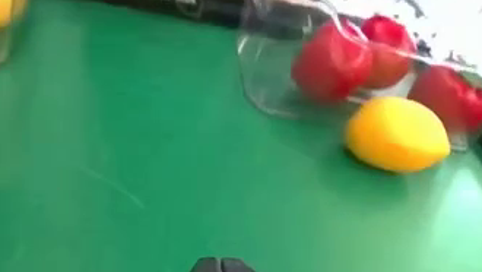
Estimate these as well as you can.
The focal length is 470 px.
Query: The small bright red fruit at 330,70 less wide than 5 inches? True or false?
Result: True
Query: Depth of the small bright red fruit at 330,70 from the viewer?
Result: Approximately 389 millimeters
